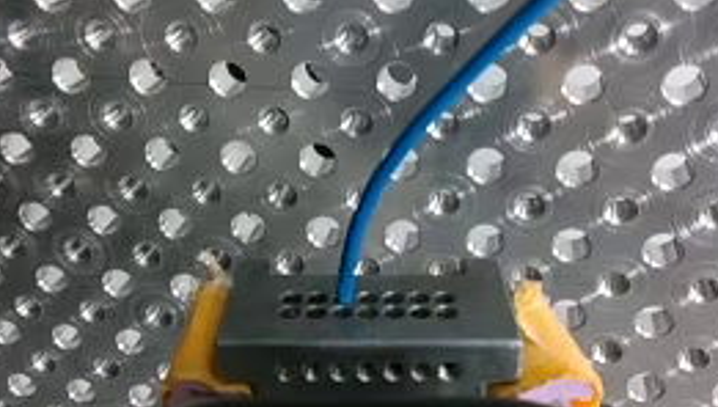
[INFO] range delta the spot at pixel (39, 270) minus the spot at pixel (425, 383): 11.9 cm
[INFO] Distance (the spot at pixel (603, 358), the spot at pixel (185, 12)): 13.2 cm
[INFO] the spot at pixel (634, 37) depth: 17.0 cm
[INFO] further back: the spot at pixel (237, 130) or the spot at pixel (570, 380): the spot at pixel (237, 130)
